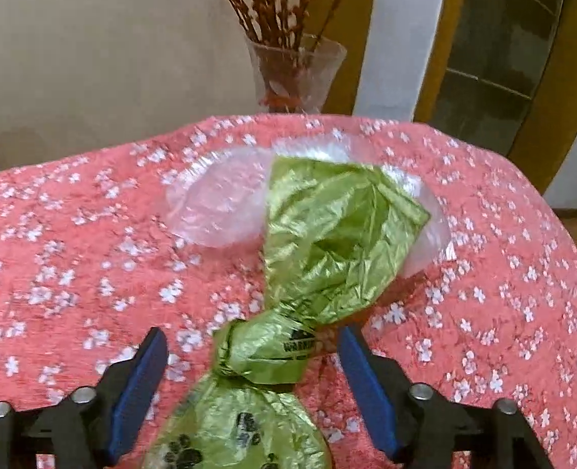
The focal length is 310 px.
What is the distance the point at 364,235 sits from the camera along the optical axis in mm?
127

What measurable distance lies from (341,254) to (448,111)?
137.8cm

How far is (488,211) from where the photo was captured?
0.22m

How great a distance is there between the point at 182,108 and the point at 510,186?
717mm

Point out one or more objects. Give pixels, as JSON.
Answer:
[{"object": "clear plastic sheet", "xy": [215, 205]}]

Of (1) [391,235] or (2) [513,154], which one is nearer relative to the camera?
(1) [391,235]

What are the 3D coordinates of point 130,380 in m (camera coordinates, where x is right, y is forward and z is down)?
(-0.045, 0.075, 0.042)

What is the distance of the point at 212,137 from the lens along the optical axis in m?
0.22

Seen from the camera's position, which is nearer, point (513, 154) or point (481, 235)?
point (481, 235)

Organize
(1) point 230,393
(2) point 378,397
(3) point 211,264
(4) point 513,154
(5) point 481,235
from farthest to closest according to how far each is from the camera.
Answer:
(4) point 513,154, (5) point 481,235, (3) point 211,264, (1) point 230,393, (2) point 378,397

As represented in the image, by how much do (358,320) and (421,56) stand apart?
81.8cm

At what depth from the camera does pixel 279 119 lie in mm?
235

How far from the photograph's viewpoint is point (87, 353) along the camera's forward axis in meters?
0.12

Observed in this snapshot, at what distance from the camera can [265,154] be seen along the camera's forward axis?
141mm

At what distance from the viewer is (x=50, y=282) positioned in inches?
5.31

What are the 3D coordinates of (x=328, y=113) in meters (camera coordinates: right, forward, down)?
(0.109, 0.784, -0.318)

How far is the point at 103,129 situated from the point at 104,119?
29 millimetres

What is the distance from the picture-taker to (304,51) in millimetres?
384
